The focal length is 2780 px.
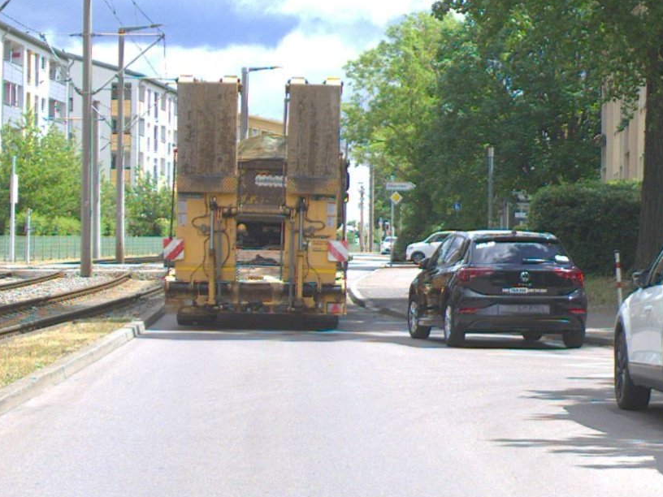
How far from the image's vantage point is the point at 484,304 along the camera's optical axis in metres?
33.9

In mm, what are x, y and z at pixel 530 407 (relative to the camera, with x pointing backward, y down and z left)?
(-23930, 1359, -1712)

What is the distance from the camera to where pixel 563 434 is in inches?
815

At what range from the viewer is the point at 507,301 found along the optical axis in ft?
110

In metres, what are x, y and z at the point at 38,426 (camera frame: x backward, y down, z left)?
(-20.78, 1.32, 2.19)

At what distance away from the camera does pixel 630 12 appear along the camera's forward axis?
45.4 meters

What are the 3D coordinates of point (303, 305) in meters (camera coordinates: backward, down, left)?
(-38.35, 0.79, 0.38)

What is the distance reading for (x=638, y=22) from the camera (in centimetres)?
4554

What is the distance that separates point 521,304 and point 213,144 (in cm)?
621

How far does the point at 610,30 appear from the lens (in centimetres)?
4729

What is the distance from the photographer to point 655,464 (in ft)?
60.3

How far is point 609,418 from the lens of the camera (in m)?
22.4

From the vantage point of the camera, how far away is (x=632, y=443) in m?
20.0
